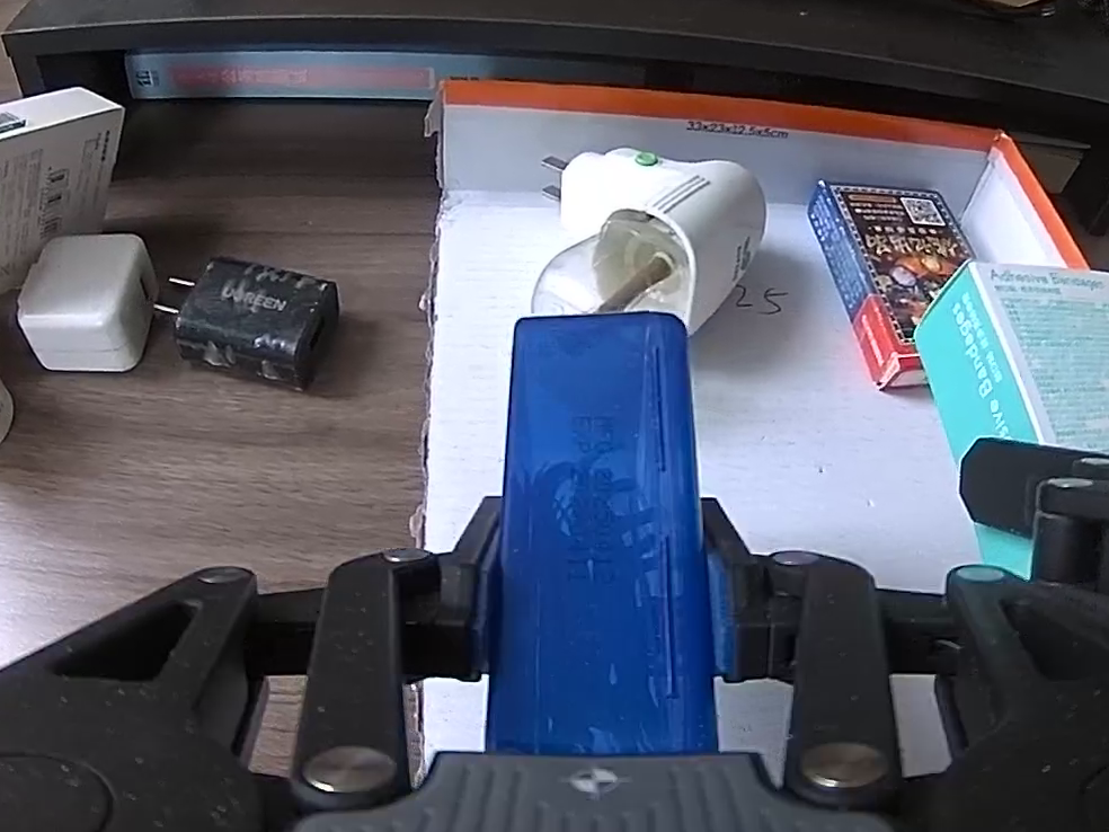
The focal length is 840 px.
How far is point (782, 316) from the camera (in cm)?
29.2
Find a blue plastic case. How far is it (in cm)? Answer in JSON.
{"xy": [599, 514], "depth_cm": 12.3}
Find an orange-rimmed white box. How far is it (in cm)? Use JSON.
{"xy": [717, 114], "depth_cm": 29.9}
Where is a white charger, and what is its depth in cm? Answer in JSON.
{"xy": [80, 300], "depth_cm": 22.8}
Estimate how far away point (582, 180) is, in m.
0.273
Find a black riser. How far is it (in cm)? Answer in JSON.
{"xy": [604, 29], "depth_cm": 27.2}
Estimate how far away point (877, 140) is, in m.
0.312
